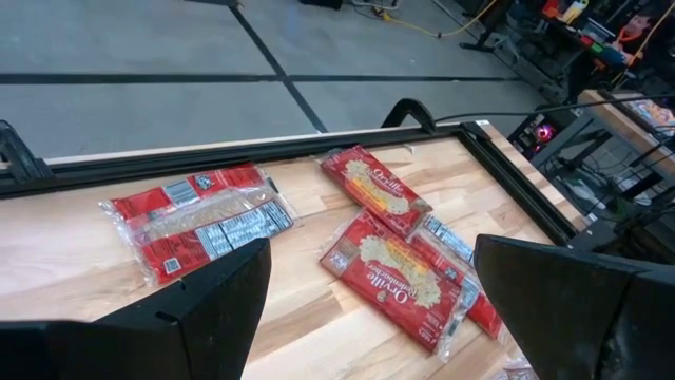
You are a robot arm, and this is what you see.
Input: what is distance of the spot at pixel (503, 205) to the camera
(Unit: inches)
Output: About 26.3 in.
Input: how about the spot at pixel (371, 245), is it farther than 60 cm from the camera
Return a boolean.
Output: False
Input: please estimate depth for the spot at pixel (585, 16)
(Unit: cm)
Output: About 374.4 cm.
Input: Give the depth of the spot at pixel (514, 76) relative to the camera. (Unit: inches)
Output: About 194.2 in.
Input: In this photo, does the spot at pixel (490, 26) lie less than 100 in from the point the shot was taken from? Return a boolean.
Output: False
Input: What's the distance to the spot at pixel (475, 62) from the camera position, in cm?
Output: About 462.6 cm.
